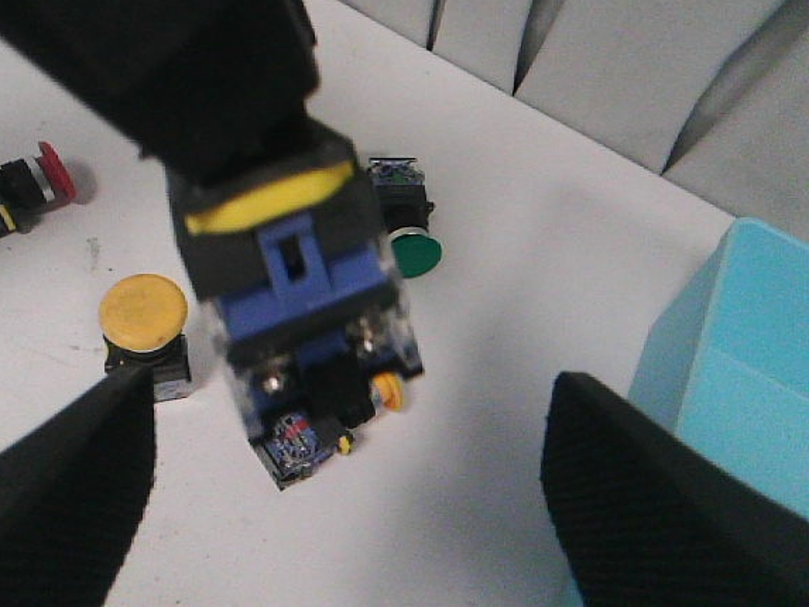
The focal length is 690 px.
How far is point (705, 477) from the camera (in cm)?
8.2
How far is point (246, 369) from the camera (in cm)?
16.9
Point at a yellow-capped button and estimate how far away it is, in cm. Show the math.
Position in the image: (146, 307)
Edge pixels: (99, 313), (187, 313)
Size in pixels = 187 - 99 = 88 px
Physical size: about 3.9 cm
Distance = focal length * physical size / size in pixels = 690 * 3.9 / 88 = 30.6 cm
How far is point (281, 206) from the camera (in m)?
0.149
